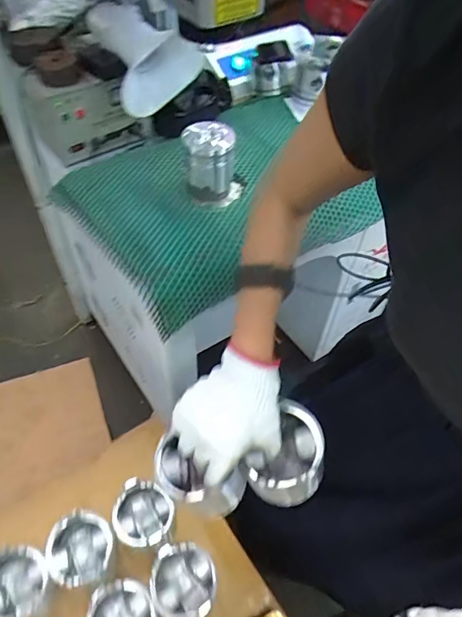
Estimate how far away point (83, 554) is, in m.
0.634
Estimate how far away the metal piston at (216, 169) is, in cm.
83.4
